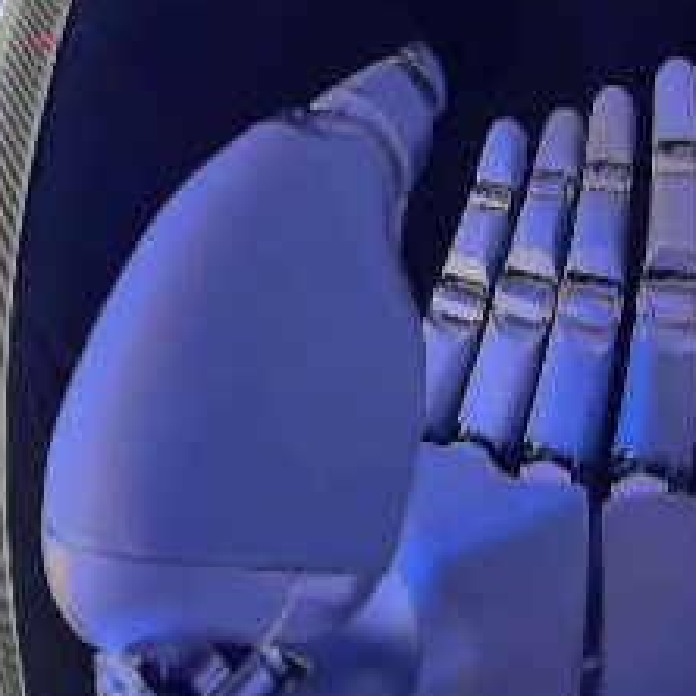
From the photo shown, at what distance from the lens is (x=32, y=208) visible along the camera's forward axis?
42.74 inches

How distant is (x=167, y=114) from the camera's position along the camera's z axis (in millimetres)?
790

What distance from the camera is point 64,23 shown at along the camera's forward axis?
3.213 ft

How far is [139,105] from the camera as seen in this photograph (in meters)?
0.830

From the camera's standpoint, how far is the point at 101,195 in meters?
0.910

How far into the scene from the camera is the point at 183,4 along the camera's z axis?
2.480ft

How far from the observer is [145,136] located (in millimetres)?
824

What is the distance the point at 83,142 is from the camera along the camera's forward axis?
0.941 metres
